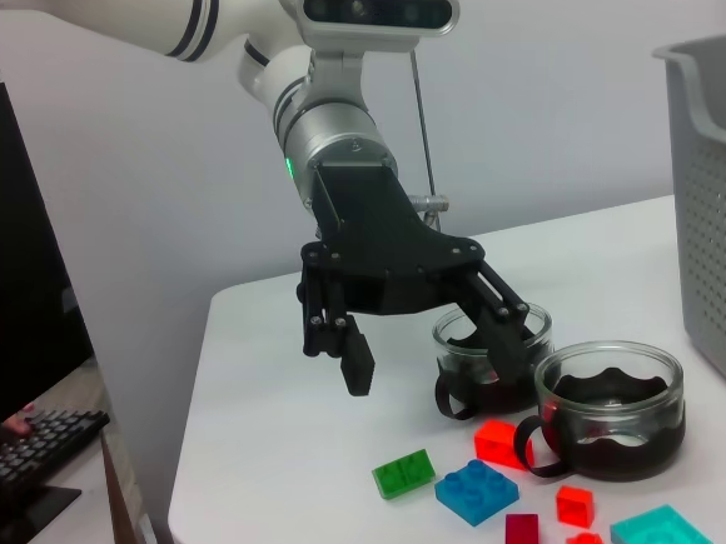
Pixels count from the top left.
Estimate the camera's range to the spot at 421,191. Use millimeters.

I'd estimate 847 millimeters.

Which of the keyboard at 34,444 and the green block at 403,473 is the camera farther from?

Looks like the keyboard.

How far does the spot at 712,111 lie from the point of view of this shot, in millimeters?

About 508 millimeters.

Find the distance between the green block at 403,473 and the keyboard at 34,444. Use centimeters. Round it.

roughly 69 centimeters

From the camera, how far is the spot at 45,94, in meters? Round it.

About 0.76 meters.

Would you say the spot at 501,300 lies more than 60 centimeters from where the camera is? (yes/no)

No.

